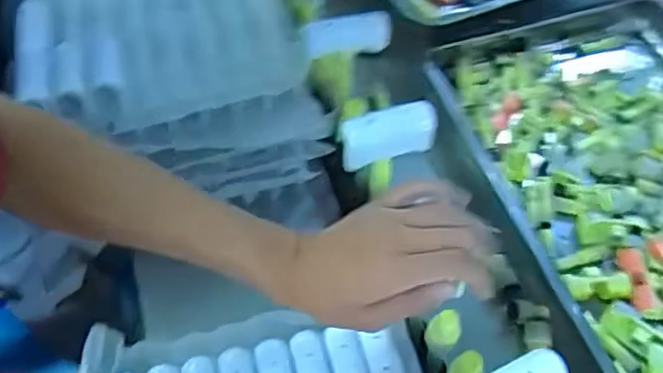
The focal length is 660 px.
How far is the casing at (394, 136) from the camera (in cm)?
54.8
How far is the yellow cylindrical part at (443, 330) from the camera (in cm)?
52.4
